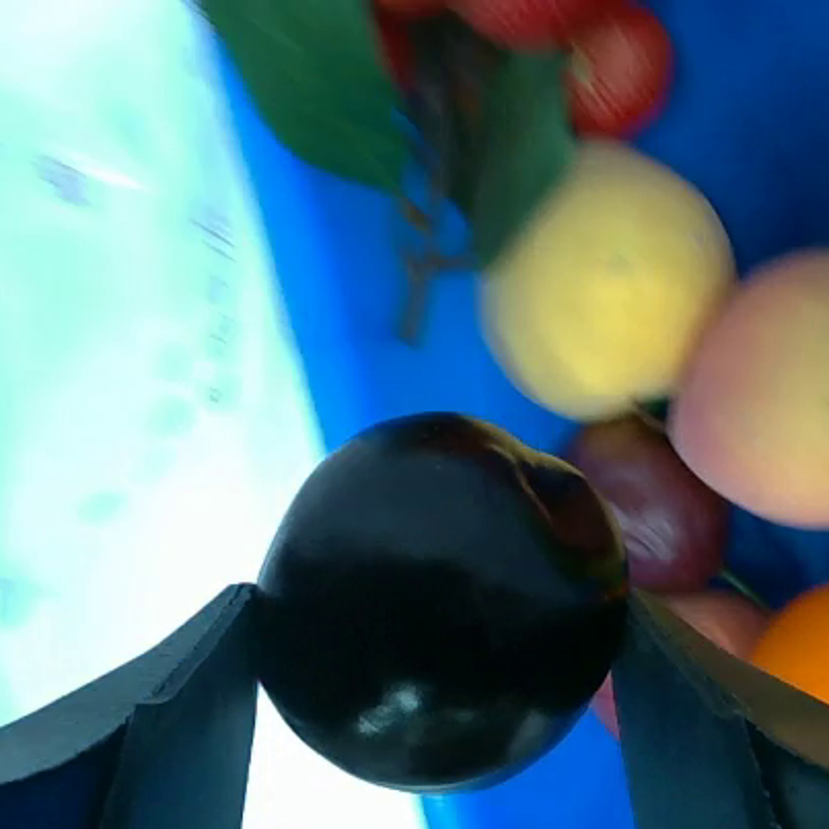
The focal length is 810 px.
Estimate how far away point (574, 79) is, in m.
0.225
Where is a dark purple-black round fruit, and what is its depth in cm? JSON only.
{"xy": [443, 601], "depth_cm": 11.6}
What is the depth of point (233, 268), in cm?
36.7
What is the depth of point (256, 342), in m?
0.370
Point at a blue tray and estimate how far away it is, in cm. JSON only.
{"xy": [780, 122], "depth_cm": 26.0}
